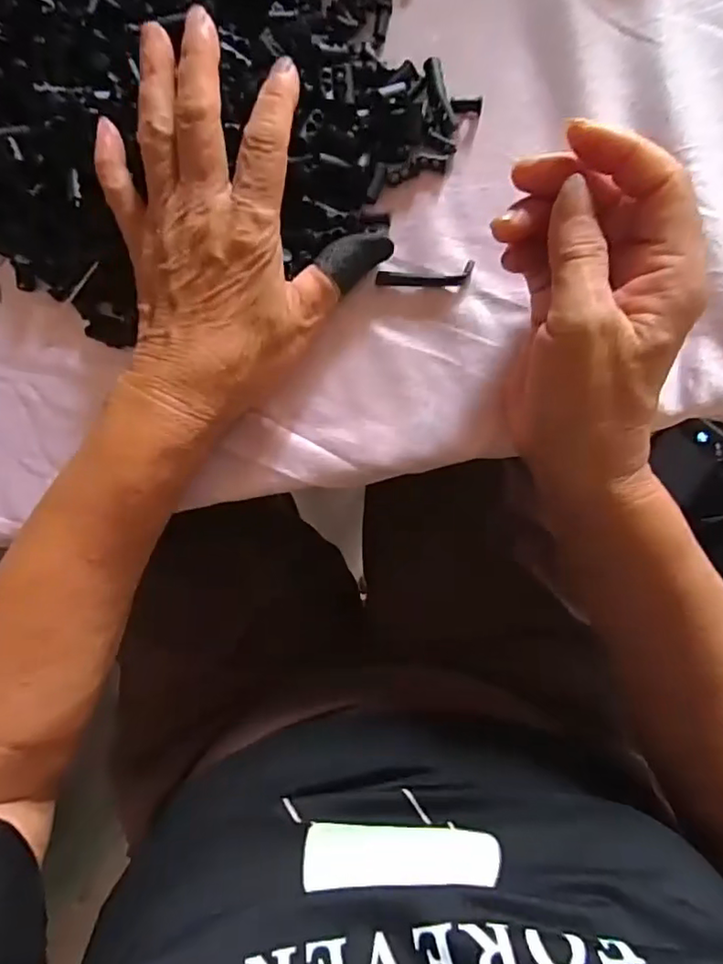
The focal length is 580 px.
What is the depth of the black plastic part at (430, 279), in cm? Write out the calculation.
Endpoints: (374, 282), (472, 273)
Physical span ≈ 5.0 cm
Span in the image = √((472 - 374)² + (282 - 273)²) = 98 px
Depth = focal length × physical span / span in the image = 580 × 5.0 / 98 = 29.6 cm
